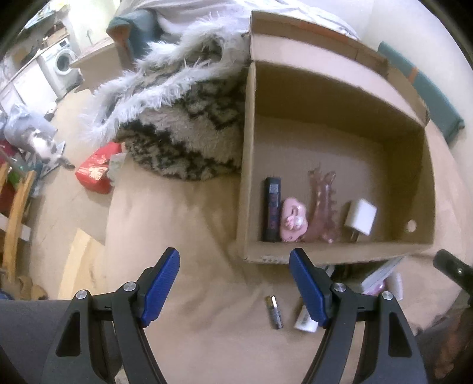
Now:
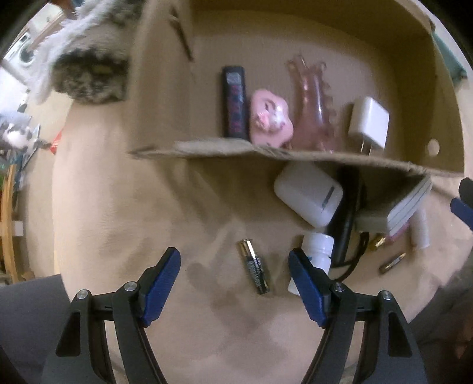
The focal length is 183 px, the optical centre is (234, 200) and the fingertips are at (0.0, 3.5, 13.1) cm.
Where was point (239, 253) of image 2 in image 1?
[266, 303]
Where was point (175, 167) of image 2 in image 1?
[231, 247]
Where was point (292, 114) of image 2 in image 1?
[308, 214]
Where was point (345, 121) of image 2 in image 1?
[343, 216]
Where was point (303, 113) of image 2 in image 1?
[315, 214]
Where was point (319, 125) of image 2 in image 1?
[324, 223]
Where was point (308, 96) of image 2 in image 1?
[320, 201]
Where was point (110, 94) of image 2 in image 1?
[175, 173]
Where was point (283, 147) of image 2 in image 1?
[299, 238]
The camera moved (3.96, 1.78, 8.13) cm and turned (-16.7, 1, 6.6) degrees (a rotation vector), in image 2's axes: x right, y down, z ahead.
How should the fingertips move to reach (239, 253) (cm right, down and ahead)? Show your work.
Match in image 1: (266, 303)
Lens distortion: too large to triangulate
Estimated depth: about 13.0 cm
Right of the camera = (x - centre x) * depth / focal length = (239 - 234) * 13.0 / 183 = 0.4 cm
Down from the camera = (y - centre y) * depth / focal length = (253 - 200) * 13.0 / 183 = 3.8 cm
Offset = (right, down, depth) - fingertips = (0.4, 3.8, 13.0) - (0.0, 3.5, 13.1) = (0.4, 0.3, -0.1) cm
Between the fingers? yes
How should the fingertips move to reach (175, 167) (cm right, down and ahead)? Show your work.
Match in image 1: (231, 247)
Lens distortion: small
Corrected for the turn = (231, 247) rotated by (16.7, -1, -6.6) degrees = (230, 193)
Shift in x = 230 - 175 = 55 px
Pixels from centre = 230 - 234 = -4 px
Depth = (focal length * move right - pixels from centre * move ahead) / shift = (183 * 3.96 - (-4) * 8.13) / 55 = (724.68 - (-32.52)) / 55 = 757.2 / 55 = 13.8 cm
Right of the camera: about -4.7 cm
Down from the camera: about -2.6 cm
Offset = (right, down, depth) - fingertips = (-4.7, -2.6, 13.8) - (0.0, 3.5, 13.1) = (-4.7, -6.1, 0.7) cm
Between the fingers? no
